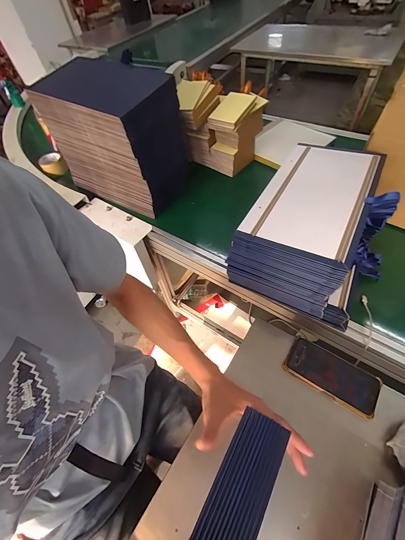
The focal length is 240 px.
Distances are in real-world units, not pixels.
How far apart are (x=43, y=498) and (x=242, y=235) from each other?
1.718 ft

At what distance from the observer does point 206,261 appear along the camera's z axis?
0.698m

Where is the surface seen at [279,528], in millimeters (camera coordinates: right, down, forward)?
(120, 404, 382)

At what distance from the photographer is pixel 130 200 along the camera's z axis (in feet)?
2.690

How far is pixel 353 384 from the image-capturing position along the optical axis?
1.506 ft

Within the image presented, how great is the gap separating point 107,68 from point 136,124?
0.905 ft

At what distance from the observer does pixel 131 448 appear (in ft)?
1.472

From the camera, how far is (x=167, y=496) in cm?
41.5

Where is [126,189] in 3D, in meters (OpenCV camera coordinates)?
(-0.245, -0.260, 0.789)

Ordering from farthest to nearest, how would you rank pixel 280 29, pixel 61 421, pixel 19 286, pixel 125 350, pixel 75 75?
pixel 280 29, pixel 75 75, pixel 125 350, pixel 61 421, pixel 19 286

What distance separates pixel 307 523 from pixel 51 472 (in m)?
0.391

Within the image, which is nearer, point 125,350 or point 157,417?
point 157,417

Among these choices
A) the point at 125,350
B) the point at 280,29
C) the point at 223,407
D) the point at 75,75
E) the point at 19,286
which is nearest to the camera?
the point at 19,286

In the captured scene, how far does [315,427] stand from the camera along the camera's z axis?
448 millimetres

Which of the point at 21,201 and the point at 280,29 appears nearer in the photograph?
the point at 21,201

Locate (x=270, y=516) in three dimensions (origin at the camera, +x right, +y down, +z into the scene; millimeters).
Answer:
(109, 397, 395)

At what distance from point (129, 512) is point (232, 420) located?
0.236 metres

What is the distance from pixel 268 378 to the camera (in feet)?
1.653

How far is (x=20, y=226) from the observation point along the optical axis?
0.753 ft

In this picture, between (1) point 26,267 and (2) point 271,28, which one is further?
(2) point 271,28

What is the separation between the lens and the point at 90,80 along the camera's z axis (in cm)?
72.3

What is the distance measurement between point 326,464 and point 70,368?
1.462 feet

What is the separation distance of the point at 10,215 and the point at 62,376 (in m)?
0.178
